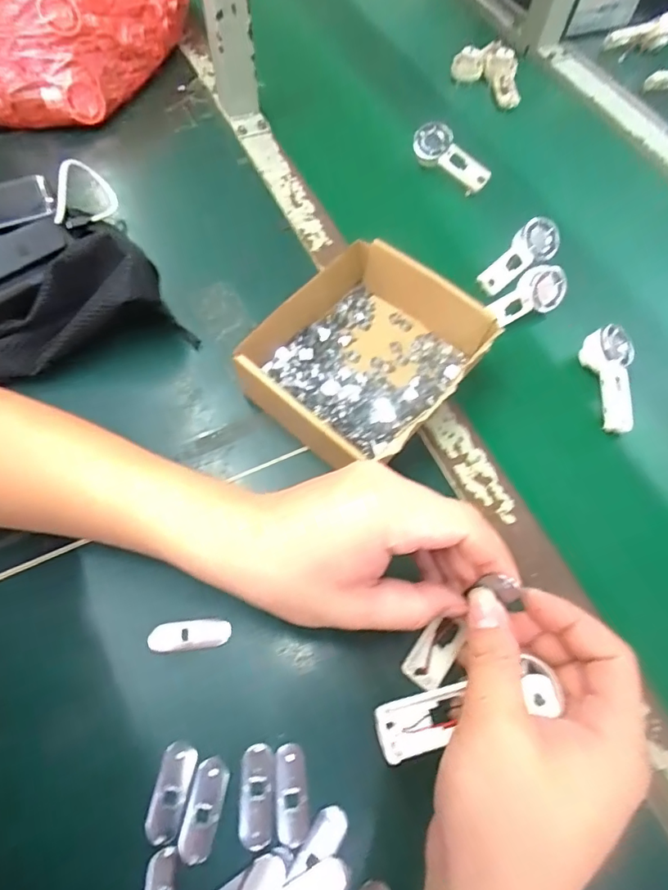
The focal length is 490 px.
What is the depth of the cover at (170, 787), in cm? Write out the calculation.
Edges: (184, 742), (156, 846)
Real size ≈ 6.4 cm
Size in the image = √((184 - 156)² + (846 - 742)²) = 108 px
Depth = focal length × real size / size in the image = 490 × 6.4 / 108 = 29.0 cm
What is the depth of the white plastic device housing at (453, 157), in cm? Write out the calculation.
Edges: (418, 128), (478, 192)
Real size ≈ 9.9 cm
Size in the image = √((478 - 418)² + (192 - 128)²) = 88 px
Depth = focal length × real size / size in the image = 490 × 9.9 / 88 = 55.1 cm
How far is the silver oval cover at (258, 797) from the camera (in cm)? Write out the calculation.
Edges: (257, 744), (255, 853)
Real size ≈ 6.5 cm
Size in the image = √((257 - 255)² + (853 - 744)²) = 109 px
Depth = focal length × real size / size in the image = 490 × 6.5 / 109 = 29.2 cm
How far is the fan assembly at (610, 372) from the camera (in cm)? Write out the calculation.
Edges: (597, 329), (632, 428)
Real size ≈ 9.1 cm
Size in the image = √((632 - 597)² + (428 - 329)²) = 105 px
Depth = focal length × real size / size in the image = 490 × 9.1 / 105 = 42.5 cm
